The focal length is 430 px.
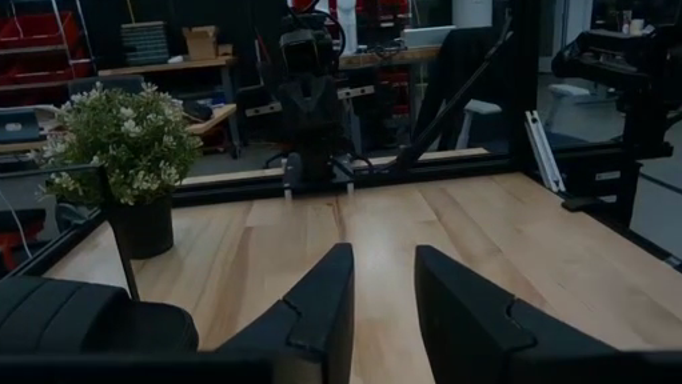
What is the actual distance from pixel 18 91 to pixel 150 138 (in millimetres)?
5090

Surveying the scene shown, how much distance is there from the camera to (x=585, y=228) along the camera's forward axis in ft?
1.794

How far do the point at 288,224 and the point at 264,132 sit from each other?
140 mm

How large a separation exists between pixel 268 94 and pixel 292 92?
46 mm

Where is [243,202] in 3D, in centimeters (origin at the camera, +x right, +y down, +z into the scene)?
(-17.0, 1.8, 75.6)

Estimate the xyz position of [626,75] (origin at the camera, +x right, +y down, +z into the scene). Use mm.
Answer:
(512, -209, 763)

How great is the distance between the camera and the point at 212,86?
4.776 m

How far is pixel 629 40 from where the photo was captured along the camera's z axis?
0.752 m

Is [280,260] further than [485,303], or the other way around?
[280,260]

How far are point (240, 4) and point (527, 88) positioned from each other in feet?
15.528

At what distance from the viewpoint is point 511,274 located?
1.511ft

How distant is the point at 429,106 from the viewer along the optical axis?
7.851 feet

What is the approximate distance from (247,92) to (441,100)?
6.289 feet

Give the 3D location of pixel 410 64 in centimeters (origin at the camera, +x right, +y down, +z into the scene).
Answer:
(40.3, -74.1, 250.9)

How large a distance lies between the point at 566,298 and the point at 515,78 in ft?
1.423

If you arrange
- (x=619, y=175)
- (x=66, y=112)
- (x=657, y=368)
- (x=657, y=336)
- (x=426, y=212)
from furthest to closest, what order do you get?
1. (x=619, y=175)
2. (x=426, y=212)
3. (x=66, y=112)
4. (x=657, y=336)
5. (x=657, y=368)

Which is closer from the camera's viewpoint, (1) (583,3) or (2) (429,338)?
(2) (429,338)

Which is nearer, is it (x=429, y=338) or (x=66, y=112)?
(x=429, y=338)

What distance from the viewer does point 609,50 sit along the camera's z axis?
2.570 feet

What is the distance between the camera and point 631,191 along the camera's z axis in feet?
2.590

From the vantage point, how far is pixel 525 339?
6.0cm

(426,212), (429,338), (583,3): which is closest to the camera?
(429,338)

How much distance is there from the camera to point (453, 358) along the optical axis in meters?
0.078
